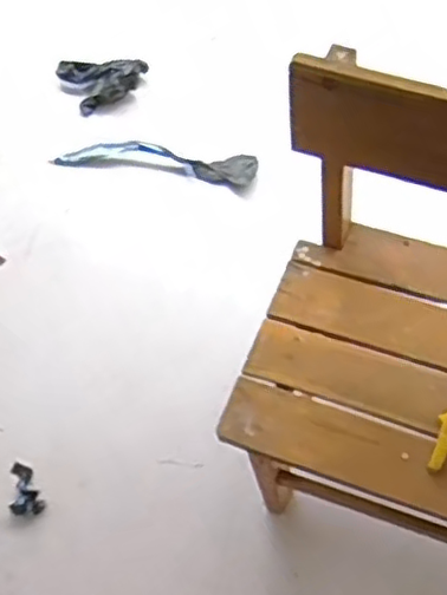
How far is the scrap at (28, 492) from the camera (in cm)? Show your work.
Endpoints: (20, 461), (20, 515)
Physical size ≈ 10.6 cm
Apparent size = 515 − 461 = 54 px
Focal length ≈ 740 px
Depth = focal length × physical size / apparent size = 740 × 10.6 / 54 = 145.3 cm
